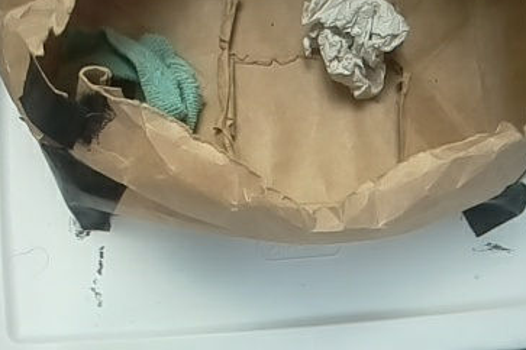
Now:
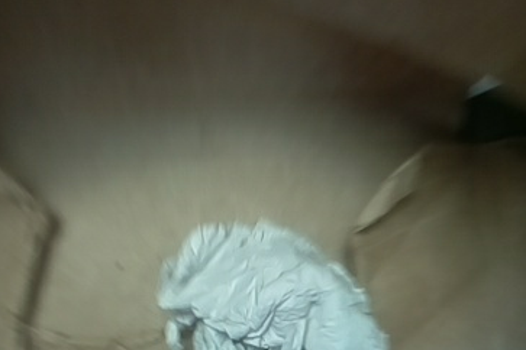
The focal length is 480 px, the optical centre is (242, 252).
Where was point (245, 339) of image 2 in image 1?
[344, 28]
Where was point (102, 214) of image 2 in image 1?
out of view
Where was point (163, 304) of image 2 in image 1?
[304, 22]
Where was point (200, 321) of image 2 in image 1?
[322, 27]
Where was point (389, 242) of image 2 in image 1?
[413, 5]
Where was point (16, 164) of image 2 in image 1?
out of view
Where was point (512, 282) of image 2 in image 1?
[481, 25]
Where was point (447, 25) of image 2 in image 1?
out of view
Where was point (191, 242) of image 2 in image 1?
out of view
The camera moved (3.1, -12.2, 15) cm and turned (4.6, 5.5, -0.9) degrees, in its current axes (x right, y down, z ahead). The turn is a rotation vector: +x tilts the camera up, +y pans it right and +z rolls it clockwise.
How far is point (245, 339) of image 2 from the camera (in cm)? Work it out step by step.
Same point in image 1: (344, 28)
Lens distortion: too large to triangulate
Depth by eye ≈ 12.0 cm
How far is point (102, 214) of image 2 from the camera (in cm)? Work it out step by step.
Same point in image 1: out of view, so can't triangulate
Depth by eye ≈ 15.3 cm
